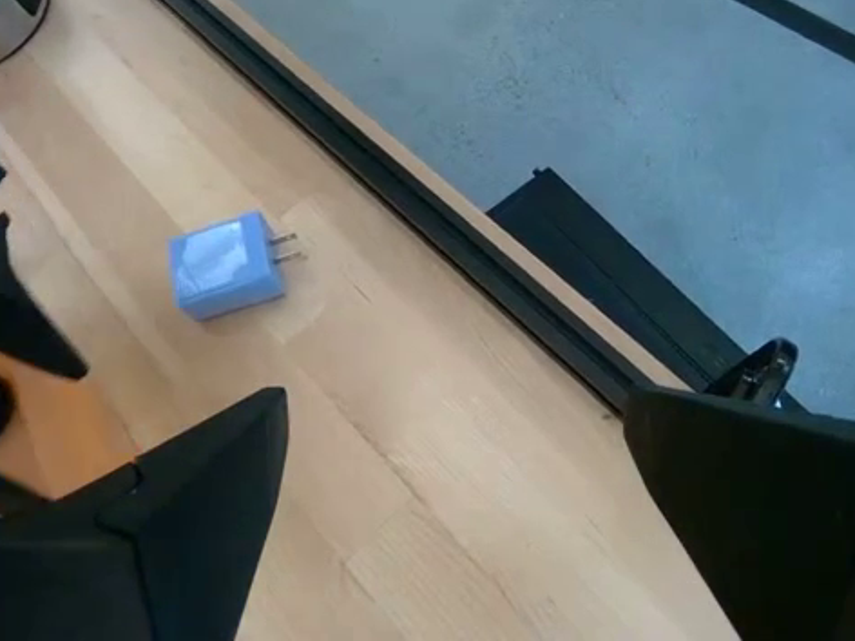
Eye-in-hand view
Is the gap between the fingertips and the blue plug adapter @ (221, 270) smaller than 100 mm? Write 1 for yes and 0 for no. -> 0
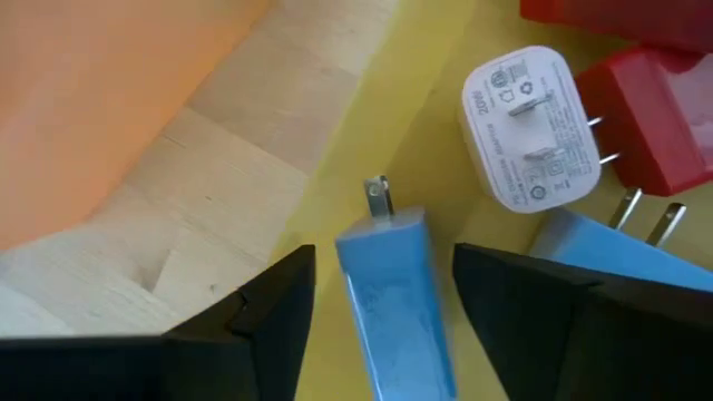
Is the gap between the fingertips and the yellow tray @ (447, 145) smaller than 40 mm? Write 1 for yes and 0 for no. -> 0
